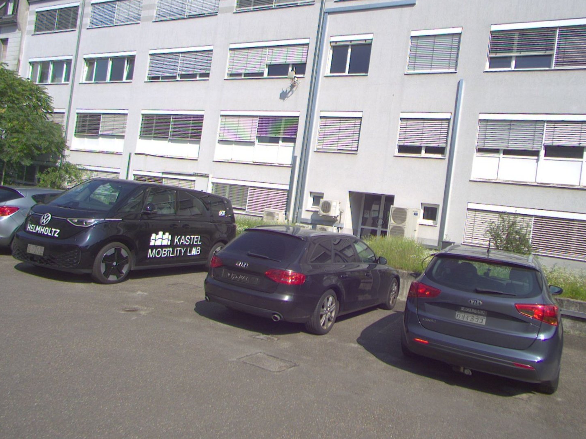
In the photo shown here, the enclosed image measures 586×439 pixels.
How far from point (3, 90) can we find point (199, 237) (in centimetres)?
1848

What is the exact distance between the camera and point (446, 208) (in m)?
14.0

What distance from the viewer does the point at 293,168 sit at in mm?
17265

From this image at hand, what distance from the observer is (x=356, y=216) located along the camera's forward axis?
55.9 feet

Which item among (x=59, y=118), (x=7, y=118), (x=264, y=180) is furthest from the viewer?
(x=59, y=118)

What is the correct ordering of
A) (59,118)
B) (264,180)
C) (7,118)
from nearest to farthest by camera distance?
1. (264,180)
2. (7,118)
3. (59,118)

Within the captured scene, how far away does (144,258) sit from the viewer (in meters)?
8.15

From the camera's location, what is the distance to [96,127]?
26278 millimetres

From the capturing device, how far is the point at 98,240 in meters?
7.19

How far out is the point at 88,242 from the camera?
23.3ft

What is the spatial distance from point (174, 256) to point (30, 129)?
670 inches

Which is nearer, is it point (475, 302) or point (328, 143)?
point (475, 302)

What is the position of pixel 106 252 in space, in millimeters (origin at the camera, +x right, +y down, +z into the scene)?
(-3205, 561, 7346)

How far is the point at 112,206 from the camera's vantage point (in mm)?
7632

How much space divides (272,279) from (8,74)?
24.5 meters

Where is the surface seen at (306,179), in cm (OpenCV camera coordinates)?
(59, -160, 1683)

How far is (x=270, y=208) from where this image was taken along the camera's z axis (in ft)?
58.5

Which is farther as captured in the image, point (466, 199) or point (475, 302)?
point (466, 199)

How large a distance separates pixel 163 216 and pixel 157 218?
12cm

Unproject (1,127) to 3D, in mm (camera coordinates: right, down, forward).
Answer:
(-13350, -4065, 20132)

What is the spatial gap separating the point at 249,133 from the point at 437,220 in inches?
363

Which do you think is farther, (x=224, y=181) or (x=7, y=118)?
(x=7, y=118)

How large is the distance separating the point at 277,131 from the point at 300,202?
3454mm
